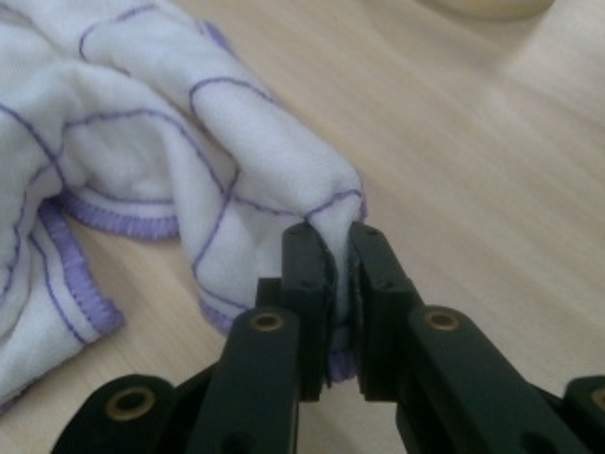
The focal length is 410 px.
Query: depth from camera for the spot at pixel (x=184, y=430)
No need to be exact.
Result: 6 centimeters
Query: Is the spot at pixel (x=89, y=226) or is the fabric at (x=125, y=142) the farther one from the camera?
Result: The spot at pixel (x=89, y=226)
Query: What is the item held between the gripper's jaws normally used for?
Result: Wiping and cleaning
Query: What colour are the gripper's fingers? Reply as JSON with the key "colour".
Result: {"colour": "black"}
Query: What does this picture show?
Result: A black robotic gripper pinches the edge of a white cloth with purple lines and purple stitched edges, lying on a light wood-grain surface.
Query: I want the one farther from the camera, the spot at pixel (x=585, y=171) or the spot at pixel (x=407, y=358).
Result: The spot at pixel (x=585, y=171)
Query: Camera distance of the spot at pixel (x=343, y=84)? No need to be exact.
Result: 16 centimeters
